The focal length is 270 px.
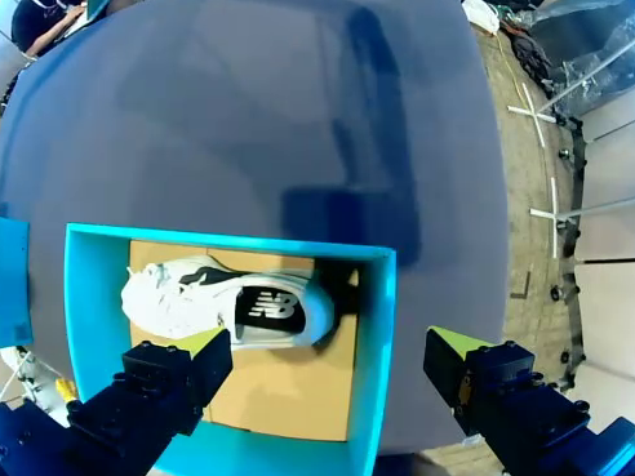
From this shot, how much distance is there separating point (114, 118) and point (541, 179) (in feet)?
6.02

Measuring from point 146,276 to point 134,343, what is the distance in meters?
0.17

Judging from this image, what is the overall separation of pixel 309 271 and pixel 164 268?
7.40 inches

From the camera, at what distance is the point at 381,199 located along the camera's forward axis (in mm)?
365

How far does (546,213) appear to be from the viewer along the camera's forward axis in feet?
3.66

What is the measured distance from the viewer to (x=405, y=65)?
38.2 cm

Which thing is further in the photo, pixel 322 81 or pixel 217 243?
pixel 322 81

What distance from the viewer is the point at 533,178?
44.84 inches

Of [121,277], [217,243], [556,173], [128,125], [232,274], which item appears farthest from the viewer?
[556,173]

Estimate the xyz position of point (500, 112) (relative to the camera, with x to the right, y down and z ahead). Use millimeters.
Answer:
(1020, -697, 1162)

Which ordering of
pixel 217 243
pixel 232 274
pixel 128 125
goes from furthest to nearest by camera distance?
pixel 128 125 → pixel 232 274 → pixel 217 243

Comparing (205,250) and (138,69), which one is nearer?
(205,250)

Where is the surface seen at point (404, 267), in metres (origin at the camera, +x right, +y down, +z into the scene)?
(0.118, 0.041, 0.357)

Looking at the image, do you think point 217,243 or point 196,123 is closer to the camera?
point 217,243

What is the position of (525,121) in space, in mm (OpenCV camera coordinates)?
(1232, -681, 1160)

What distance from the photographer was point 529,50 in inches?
42.57

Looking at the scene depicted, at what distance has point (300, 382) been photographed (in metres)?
0.34

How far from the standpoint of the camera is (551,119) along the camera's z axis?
1.15 m

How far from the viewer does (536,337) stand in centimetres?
108.7

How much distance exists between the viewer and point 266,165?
0.37 m

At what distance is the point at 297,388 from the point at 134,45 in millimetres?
762

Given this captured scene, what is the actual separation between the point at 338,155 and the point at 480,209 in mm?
231

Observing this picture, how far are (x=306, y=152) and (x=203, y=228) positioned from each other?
182 millimetres
